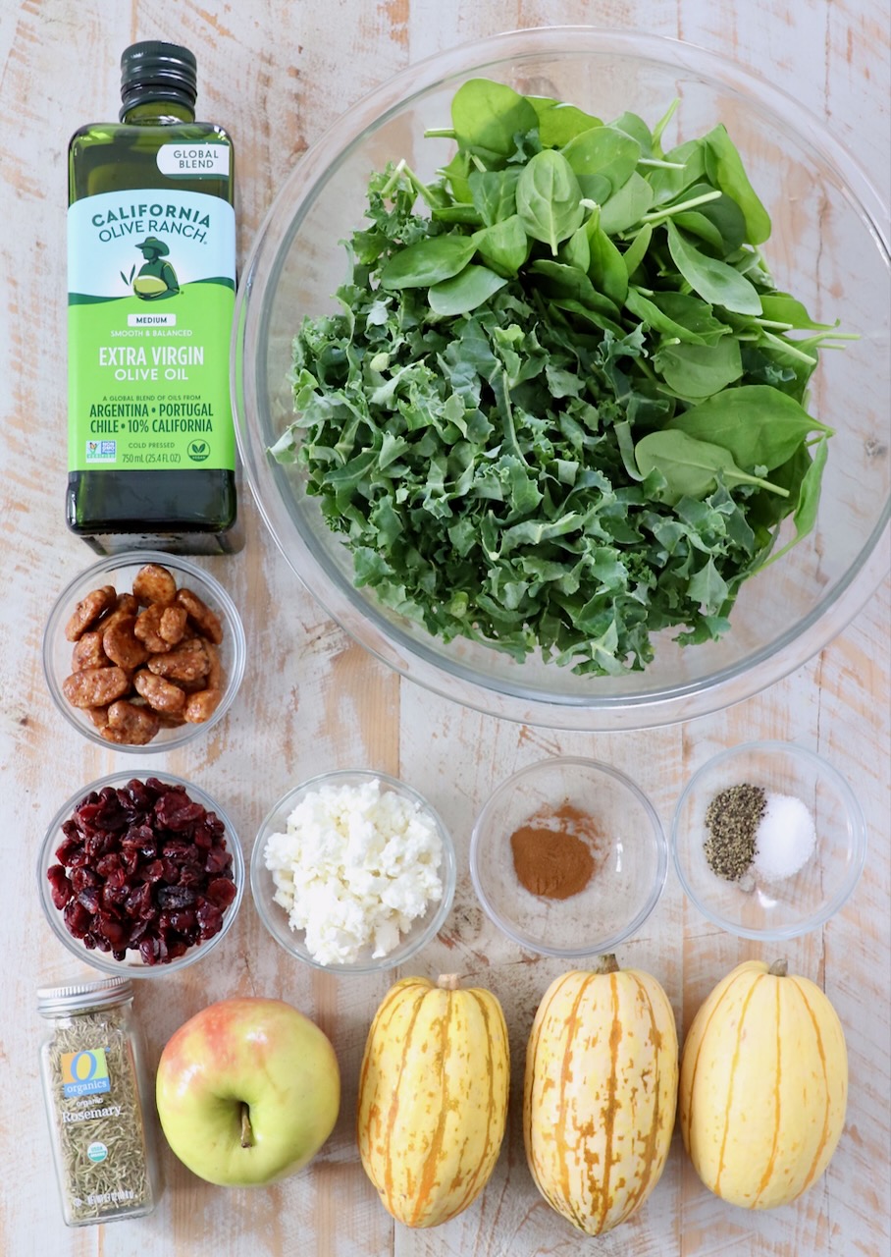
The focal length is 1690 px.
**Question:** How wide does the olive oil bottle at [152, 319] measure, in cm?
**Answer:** approx. 7.5 cm

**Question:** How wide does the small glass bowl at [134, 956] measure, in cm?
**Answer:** approx. 9.9 cm

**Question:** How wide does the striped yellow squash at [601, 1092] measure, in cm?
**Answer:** approx. 7.1 cm

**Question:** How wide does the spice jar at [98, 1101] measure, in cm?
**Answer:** approx. 4.7 cm

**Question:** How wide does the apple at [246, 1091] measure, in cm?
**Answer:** approx. 8.6 cm

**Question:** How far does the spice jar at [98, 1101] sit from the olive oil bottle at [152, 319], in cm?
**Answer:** approx. 36.7 cm

